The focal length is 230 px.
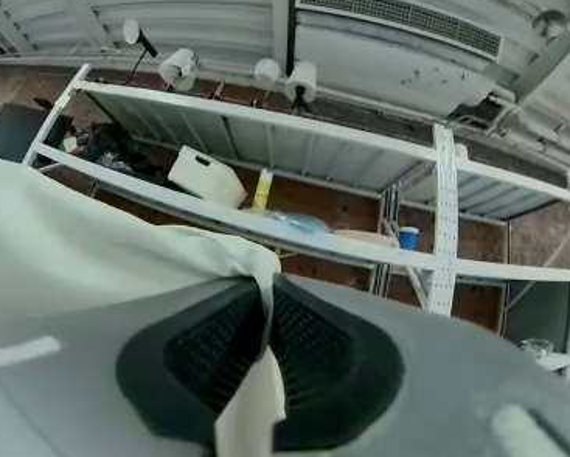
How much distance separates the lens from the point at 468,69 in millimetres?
1005

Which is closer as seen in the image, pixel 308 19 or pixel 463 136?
pixel 308 19

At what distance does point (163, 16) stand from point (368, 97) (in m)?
1.832

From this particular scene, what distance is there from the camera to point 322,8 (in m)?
0.866

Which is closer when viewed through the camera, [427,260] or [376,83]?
[427,260]

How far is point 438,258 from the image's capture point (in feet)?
2.558

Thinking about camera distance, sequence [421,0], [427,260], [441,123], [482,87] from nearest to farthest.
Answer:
[427,260]
[421,0]
[482,87]
[441,123]

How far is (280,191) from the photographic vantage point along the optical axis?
4.785ft

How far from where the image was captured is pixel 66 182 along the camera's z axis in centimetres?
141.6

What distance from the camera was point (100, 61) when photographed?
1473 mm

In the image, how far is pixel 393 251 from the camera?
78.2 cm

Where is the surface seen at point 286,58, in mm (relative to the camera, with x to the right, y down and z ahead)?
(26, -1196, 1373)

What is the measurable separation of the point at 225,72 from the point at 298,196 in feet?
3.531

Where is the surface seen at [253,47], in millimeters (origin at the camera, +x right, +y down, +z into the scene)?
(-245, -1458, 1520)

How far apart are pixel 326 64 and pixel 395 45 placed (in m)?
0.445

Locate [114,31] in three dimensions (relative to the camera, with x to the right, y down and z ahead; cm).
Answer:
(-174.7, -185.3, 144.3)

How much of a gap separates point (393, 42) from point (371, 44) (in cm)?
14.8

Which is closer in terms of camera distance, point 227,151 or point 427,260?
point 427,260

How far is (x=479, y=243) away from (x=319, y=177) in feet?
4.018

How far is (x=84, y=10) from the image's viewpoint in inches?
43.16

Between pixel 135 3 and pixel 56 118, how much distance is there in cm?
126.0

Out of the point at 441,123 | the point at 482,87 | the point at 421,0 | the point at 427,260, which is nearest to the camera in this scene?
the point at 427,260

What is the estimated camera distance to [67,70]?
156.0cm
